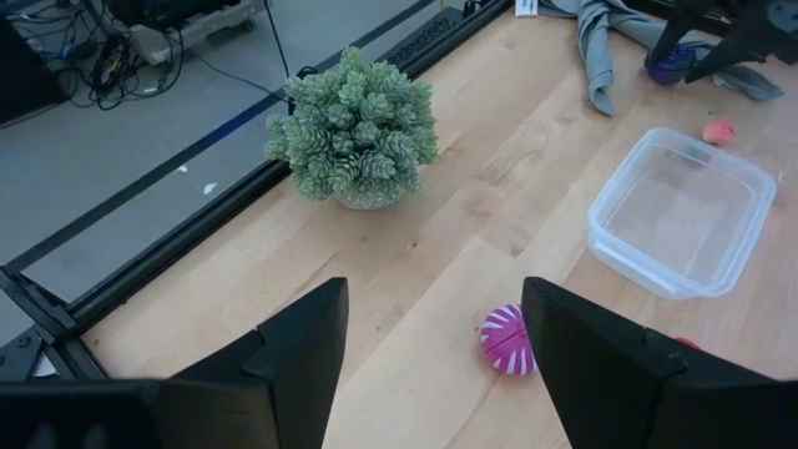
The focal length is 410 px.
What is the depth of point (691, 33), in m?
0.601
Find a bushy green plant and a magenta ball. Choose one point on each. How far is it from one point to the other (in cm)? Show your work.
Bushy green plant: at (355, 139), depth ≈ 32.3 cm
Magenta ball: at (503, 331), depth ≈ 30.8 cm
Gap across the image ≈ 18.8 cm
Depth gap = 32.3 − 30.8 = 1.5 cm
Straight-line distance = √(gap across the image² + depth gap²) = √(18.8² + 1.5²) = 18.9 cm
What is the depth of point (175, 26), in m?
1.999
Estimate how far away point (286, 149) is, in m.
0.338
